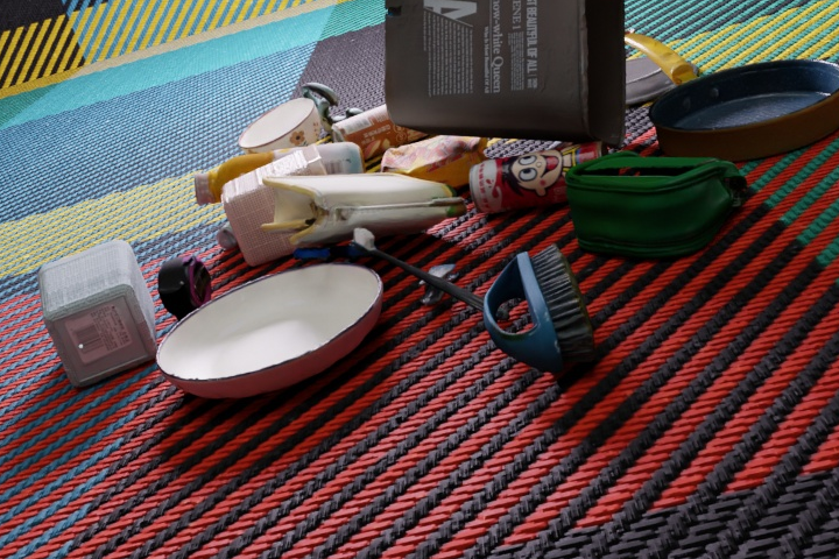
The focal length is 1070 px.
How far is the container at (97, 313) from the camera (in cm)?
97.3
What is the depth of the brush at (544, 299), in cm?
77.5
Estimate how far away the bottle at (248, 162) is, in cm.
120.3
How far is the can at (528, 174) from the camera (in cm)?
103.7
